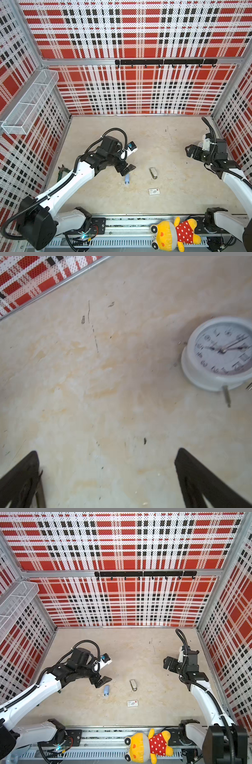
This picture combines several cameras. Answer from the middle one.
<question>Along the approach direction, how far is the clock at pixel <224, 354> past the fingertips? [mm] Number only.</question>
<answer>107</answer>
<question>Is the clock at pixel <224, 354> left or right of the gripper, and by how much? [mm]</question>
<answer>right 150</answer>
